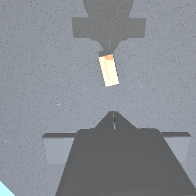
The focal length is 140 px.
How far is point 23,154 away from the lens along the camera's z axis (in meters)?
0.305

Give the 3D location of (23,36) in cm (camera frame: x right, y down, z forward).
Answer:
(-11.0, -9.2, 22.3)

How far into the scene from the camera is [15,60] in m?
0.236

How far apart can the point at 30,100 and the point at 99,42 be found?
0.512 ft

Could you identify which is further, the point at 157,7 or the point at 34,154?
the point at 34,154

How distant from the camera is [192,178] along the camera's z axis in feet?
1.031

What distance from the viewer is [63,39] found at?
0.221m

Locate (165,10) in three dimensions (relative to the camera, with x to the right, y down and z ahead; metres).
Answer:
(0.098, -0.127, 0.199)

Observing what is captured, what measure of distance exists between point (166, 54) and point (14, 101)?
26.9cm

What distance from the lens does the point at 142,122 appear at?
0.267 metres

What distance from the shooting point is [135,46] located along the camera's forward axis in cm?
21.9

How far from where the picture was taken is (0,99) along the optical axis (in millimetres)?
262

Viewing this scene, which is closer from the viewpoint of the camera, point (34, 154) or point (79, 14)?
point (79, 14)

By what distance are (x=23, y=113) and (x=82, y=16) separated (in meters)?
0.193

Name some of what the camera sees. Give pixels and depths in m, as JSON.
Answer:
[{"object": "block", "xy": [109, 70], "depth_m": 0.220}]

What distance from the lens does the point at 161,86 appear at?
240 millimetres

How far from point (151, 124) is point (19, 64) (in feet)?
0.831
